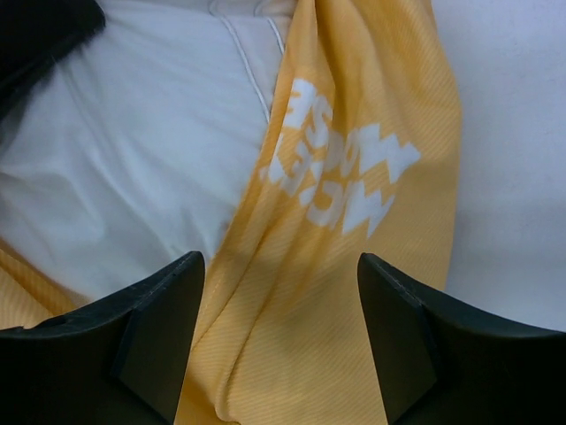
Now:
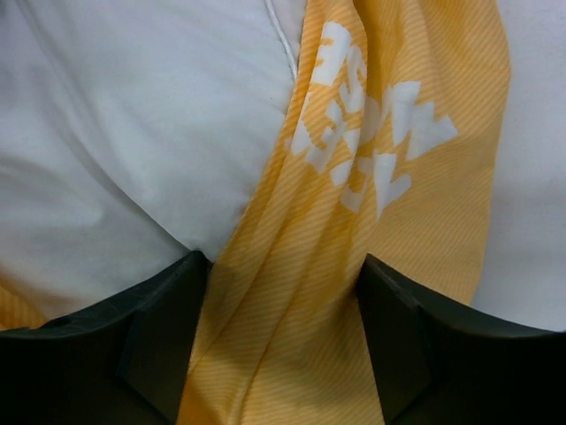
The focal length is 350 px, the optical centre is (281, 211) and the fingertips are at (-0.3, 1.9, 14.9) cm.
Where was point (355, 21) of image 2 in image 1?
[319, 77]
